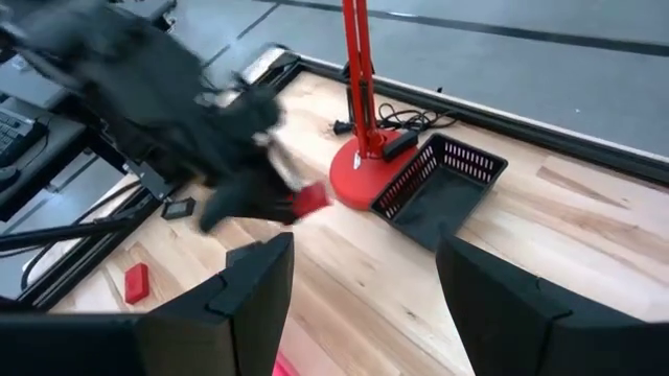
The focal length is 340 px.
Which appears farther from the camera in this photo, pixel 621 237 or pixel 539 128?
pixel 539 128

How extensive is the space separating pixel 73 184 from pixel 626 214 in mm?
3130

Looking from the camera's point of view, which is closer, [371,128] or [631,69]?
[371,128]

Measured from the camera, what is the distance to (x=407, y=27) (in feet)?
7.639

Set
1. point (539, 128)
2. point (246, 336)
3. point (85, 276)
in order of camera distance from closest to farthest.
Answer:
point (246, 336) → point (539, 128) → point (85, 276)

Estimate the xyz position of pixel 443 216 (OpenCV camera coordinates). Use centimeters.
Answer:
(15.0, 3.7, 46.9)

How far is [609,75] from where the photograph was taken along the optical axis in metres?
1.552

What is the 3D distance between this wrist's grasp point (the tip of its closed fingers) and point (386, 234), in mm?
383

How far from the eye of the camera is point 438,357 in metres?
0.376

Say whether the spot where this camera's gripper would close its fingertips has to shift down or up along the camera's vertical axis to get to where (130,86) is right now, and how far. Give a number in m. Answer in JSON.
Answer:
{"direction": "up", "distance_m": 0.092}

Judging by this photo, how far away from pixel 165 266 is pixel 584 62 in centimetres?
200.5

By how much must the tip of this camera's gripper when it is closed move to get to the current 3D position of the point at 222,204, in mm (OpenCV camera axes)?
(-106, -6, 176)

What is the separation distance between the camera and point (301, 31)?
2.787 m

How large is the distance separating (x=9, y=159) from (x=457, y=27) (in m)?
2.266

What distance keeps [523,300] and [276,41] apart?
10.137ft

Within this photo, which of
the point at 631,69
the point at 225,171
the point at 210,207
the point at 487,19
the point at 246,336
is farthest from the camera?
the point at 487,19

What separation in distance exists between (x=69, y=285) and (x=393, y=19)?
2.480 m

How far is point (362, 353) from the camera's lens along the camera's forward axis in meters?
0.405

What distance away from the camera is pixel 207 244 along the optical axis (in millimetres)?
587

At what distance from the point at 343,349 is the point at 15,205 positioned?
896mm

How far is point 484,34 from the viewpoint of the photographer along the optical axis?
2013mm

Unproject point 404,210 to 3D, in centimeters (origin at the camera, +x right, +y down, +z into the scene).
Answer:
(10.0, 3.0, 49.4)

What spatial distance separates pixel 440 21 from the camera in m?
2.237

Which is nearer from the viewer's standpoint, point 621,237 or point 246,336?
point 246,336

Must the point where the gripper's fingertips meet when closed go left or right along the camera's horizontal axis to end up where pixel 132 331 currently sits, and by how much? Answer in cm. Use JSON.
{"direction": "left", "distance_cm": 3.2}

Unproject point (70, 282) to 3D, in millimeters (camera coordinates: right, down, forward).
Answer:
(-498, 174, 630)

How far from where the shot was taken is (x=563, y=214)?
41.9 cm
